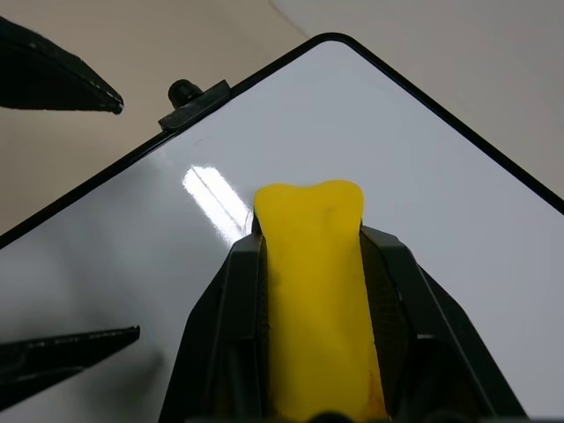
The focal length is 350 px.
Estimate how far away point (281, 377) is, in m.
0.081
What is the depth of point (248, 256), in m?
0.081
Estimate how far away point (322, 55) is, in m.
0.149
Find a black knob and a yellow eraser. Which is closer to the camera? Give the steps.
Black knob: at (182, 92), depth: about 13.8 cm
Yellow eraser: at (323, 359), depth: about 8.2 cm
Compare the depths: 8.2 < 13.8
Answer: yellow eraser
